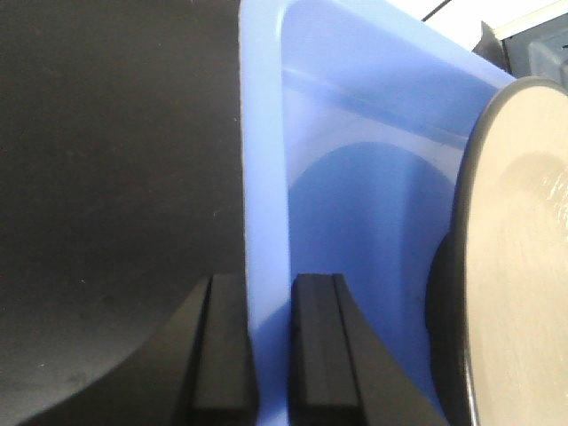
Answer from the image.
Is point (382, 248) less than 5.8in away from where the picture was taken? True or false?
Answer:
False.
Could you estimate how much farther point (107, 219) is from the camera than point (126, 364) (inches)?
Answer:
10.3
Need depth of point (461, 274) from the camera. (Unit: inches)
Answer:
5.0
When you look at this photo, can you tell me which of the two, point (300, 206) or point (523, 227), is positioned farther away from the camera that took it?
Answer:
point (523, 227)
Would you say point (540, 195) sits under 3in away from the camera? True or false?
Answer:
False.
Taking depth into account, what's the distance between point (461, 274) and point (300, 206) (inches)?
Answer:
2.5
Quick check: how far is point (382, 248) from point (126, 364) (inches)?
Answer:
5.6
